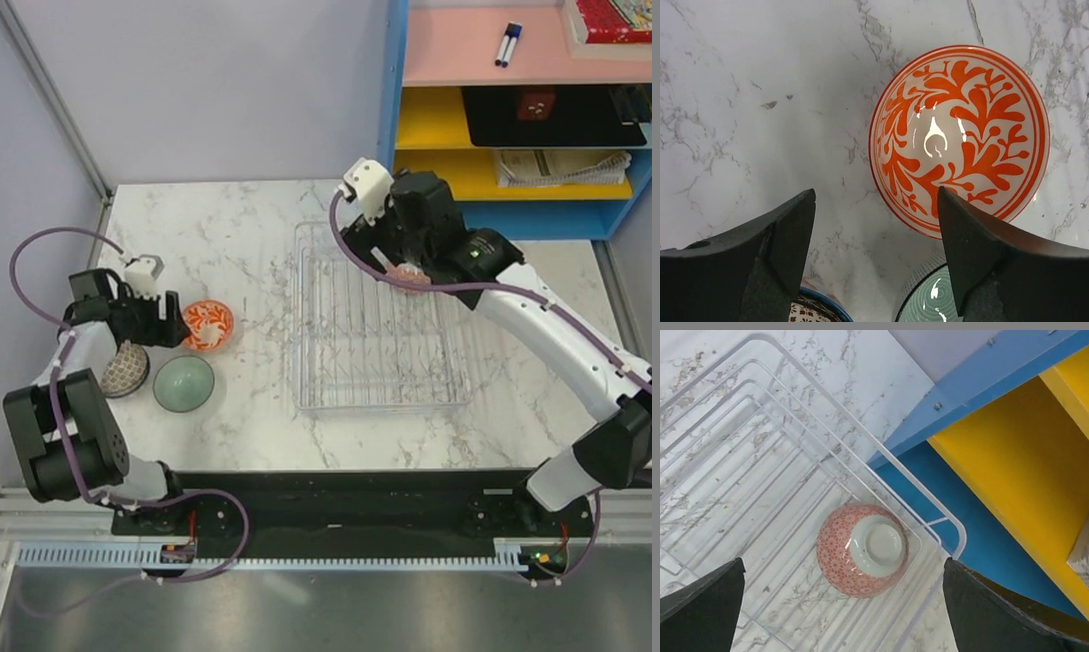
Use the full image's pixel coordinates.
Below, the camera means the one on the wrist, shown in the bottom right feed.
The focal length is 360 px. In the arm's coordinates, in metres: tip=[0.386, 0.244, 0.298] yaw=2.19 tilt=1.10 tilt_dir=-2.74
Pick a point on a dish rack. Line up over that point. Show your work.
Dish rack: at (740, 439)
Going straight down, the gripper lands at: (748, 582)
Offset right in the picture ≈ -0.019 m
Offset up in the picture ≈ 0.170 m
Picture right, in the arm's axes = (cos(yaw), sin(yaw)) = (cos(2.19), sin(2.19)) = (-0.580, 0.814)
Picture up, in the arm's axes = (-sin(yaw), cos(yaw)) = (-0.814, -0.580)
Move = offset right × picture right + offset up × picture up = -0.019 × (-0.580, 0.814) + 0.170 × (-0.814, -0.580) = (-0.127, -0.114) m
New position = tip + move = (0.386, 0.244) + (-0.127, -0.114) = (0.259, 0.130) m
Distance to move = √((-0.127)² + (-0.114)²) = 0.171 m
Lined up to begin with (within 0.02 m)? 0.171 ≥ 0.02, so no
